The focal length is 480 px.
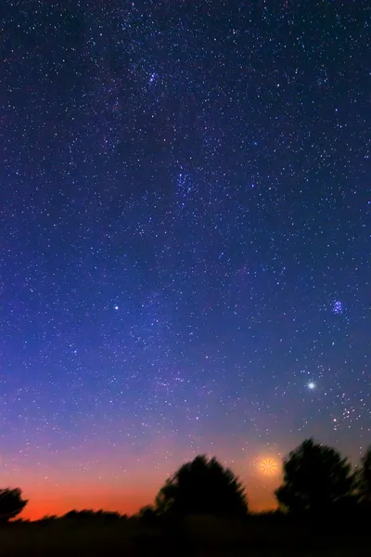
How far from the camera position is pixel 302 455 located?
41.9 meters

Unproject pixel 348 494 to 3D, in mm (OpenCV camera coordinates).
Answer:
(12642, 16748, 37000)

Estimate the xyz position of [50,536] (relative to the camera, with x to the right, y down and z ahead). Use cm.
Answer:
(-615, 1173, 2170)

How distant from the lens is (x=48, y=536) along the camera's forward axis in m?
21.8

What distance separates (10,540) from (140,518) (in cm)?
828

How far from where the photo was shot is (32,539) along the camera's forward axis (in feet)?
68.2

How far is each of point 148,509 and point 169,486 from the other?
481 centimetres

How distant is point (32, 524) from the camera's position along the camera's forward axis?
1214 inches

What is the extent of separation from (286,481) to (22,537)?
25729mm

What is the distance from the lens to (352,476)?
37.3 metres

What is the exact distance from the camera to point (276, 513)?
28422 mm

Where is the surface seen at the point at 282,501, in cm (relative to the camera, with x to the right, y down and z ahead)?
(815, 1876, 4006)

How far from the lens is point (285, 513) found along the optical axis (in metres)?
28.2

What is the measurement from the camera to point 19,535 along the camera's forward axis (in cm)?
2336

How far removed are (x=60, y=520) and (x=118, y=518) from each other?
3720mm

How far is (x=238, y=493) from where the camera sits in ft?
145
